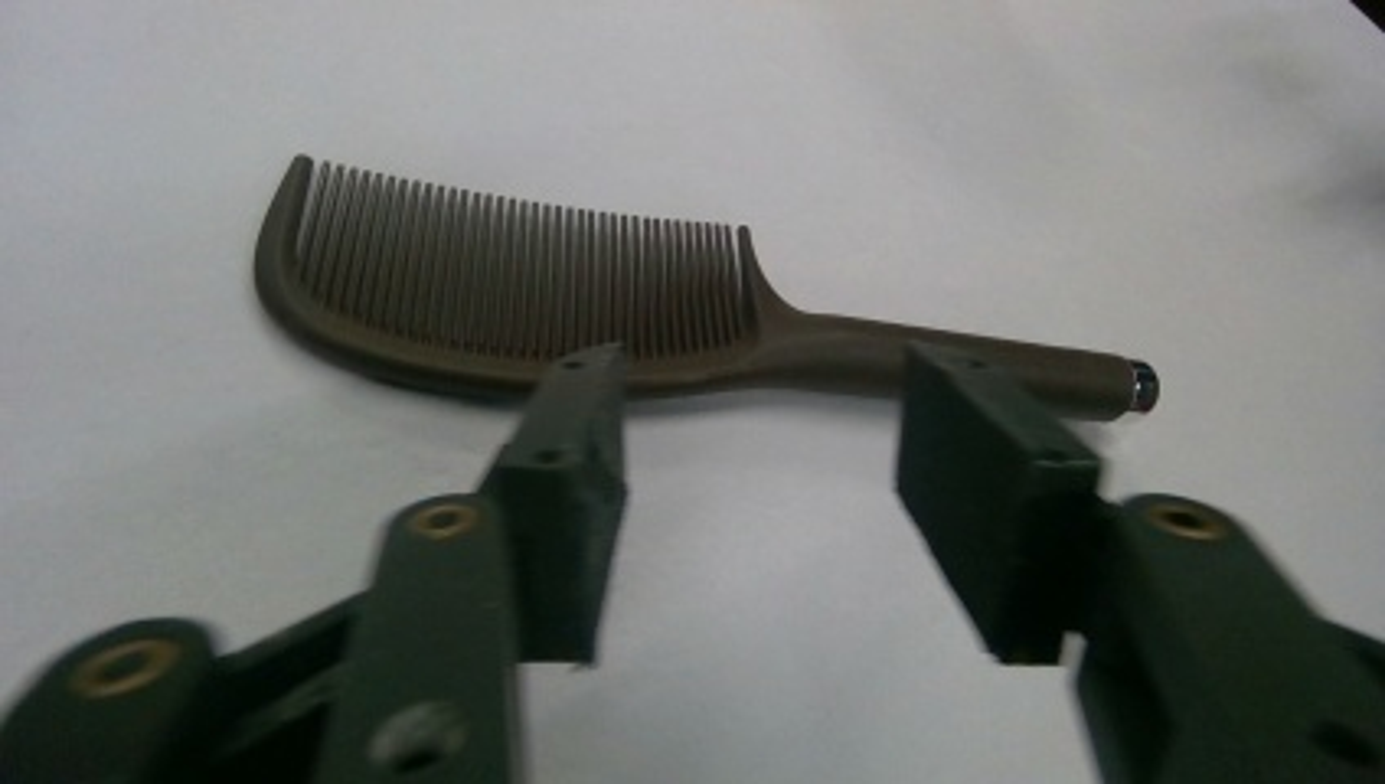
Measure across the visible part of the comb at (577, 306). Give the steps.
Actual span ≈ 22.0 cm
Endpoints: (257, 256), (1157, 397)
Span in the image = √((1157 − 257)² + (397 − 256)²) = 911 px
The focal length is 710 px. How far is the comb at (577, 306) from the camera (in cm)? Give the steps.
Depth = focal length × actual span ÷ span in the image = 710 × 22.0 ÷ 911 = 17.1 cm
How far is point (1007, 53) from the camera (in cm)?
28.6
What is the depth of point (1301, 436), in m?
0.241
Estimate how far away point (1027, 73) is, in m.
0.284
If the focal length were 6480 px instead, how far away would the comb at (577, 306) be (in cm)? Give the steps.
Depth = focal length × actual span ÷ span in the image = 6480 × 22.0 ÷ 911 = 156.5 cm
